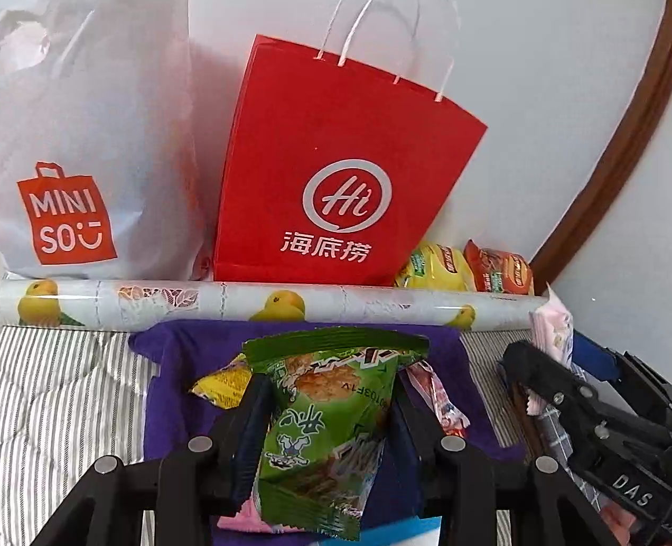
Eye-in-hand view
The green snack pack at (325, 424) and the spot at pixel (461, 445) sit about 4 centimeters from each other.
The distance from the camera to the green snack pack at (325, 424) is 9 centimeters.
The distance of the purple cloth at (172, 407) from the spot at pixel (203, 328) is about 9 centimeters.
